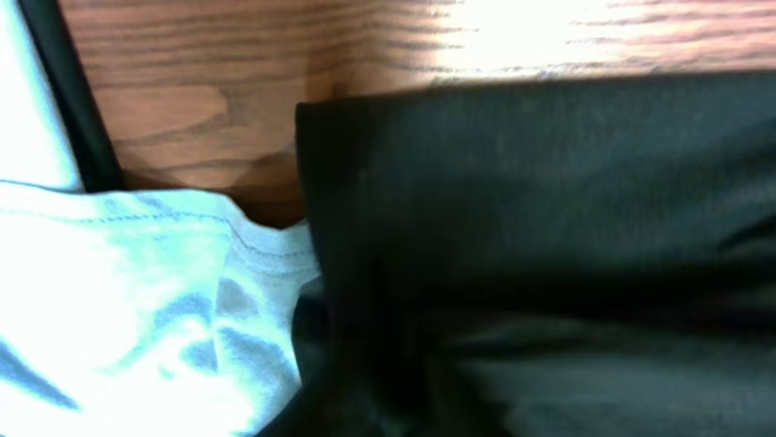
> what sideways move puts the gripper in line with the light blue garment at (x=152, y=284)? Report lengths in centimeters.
8.6 cm left.
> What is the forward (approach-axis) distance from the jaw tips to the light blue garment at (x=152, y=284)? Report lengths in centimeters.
About 4.6 cm.
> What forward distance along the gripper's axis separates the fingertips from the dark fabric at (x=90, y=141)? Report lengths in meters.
About 0.055 m.
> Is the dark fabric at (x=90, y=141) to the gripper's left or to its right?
Left.
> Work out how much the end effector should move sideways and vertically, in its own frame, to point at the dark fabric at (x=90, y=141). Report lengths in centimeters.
9.7 cm left, 3.9 cm up.
